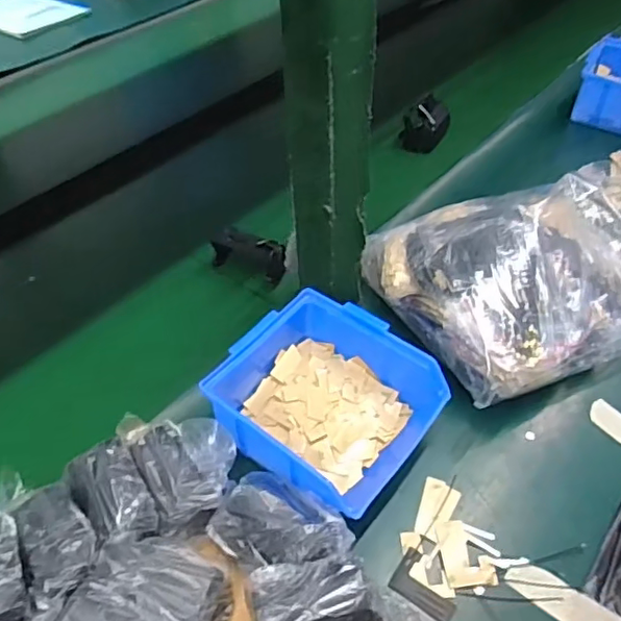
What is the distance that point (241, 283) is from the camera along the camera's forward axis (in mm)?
586

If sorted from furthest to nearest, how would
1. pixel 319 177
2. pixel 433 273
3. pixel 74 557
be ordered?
pixel 433 273, pixel 319 177, pixel 74 557

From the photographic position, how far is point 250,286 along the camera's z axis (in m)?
0.585

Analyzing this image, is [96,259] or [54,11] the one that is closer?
[96,259]

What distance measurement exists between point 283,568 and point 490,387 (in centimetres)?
20.0

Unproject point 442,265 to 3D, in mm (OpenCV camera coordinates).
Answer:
(107, -37, 489)

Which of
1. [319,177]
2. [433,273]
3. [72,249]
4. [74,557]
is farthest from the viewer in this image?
[72,249]

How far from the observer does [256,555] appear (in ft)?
1.201

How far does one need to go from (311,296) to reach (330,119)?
13.7 cm

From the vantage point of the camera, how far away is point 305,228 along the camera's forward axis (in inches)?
18.97

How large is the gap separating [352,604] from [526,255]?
29.4 cm

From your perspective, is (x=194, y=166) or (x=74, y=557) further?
(x=194, y=166)

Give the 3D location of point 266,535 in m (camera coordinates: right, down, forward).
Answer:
(-0.027, 0.136, 0.369)

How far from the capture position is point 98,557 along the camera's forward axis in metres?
0.351

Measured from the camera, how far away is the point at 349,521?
14.95 inches

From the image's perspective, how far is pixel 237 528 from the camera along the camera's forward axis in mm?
377

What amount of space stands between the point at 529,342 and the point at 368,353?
12.1cm

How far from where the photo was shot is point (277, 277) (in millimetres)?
587

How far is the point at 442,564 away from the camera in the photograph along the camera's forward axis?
15.61 inches

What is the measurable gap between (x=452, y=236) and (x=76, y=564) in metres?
0.362

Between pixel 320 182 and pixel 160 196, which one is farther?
pixel 160 196

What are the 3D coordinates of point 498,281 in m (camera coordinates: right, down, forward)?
(0.146, -0.022, 0.469)

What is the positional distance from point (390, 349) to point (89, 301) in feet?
1.325
